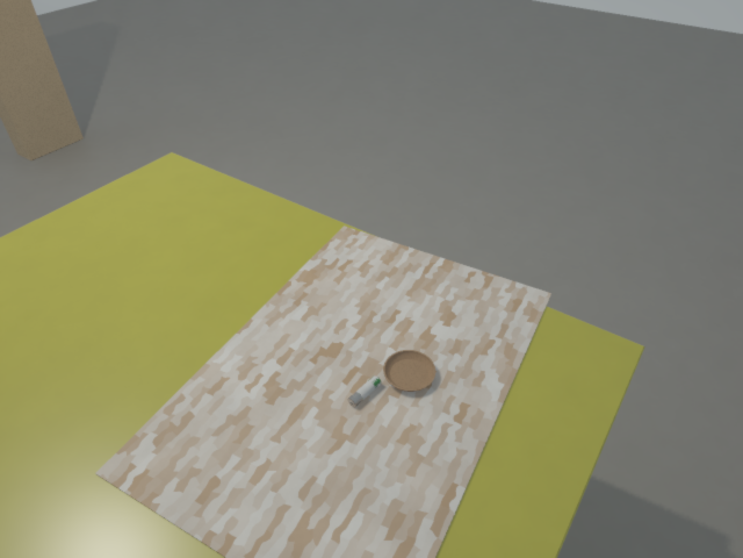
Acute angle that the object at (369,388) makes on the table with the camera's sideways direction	48 degrees
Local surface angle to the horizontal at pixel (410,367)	0 degrees
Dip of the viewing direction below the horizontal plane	41 degrees
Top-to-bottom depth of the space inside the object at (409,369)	9 millimetres
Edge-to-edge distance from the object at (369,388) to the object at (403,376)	7 millimetres
